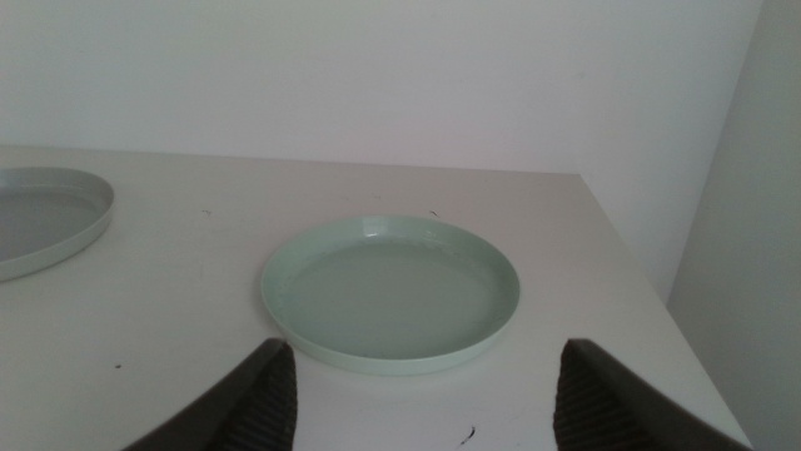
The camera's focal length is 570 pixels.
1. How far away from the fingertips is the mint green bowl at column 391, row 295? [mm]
approx 306 millimetres
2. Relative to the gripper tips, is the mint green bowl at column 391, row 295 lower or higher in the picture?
higher
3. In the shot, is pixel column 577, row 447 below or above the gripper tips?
below
